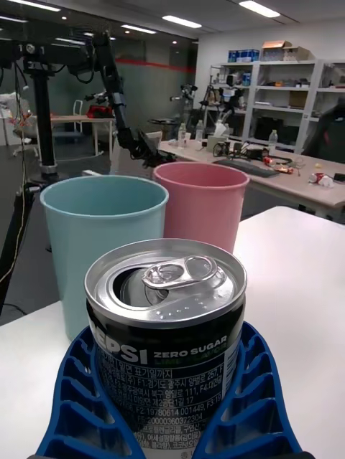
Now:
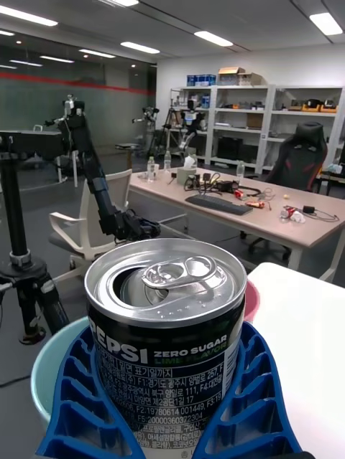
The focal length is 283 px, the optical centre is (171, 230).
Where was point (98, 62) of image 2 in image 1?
[139, 39]
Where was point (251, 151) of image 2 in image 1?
[291, 133]
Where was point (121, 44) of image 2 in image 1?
[163, 18]
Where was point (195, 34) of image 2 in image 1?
[240, 4]
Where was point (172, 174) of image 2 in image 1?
[203, 143]
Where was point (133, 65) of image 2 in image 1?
[174, 42]
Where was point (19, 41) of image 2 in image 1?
[64, 17]
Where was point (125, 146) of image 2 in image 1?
[160, 121]
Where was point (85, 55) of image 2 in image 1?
[127, 31]
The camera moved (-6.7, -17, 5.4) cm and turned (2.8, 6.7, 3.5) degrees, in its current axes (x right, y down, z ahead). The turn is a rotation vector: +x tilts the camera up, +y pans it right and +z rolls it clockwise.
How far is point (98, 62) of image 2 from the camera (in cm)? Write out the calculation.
Match in image 1: (139, 39)
Lens distortion: small
Without the rotation = (139, 39) rotated by (-2.8, -6.7, -3.5) degrees = (95, 58)
Shift in y = 58 - 62 = -4 px, too small to triangulate
Depth ≈ 685.9 cm
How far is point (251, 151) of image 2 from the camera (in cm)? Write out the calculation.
Match in image 1: (291, 133)
Lens distortion: small
Without the rotation = (291, 133) rotated by (-2.8, -6.7, -3.5) degrees = (247, 146)
Shift in y = 146 - 151 = -5 px, too small to triangulate
Depth ≈ 690.7 cm
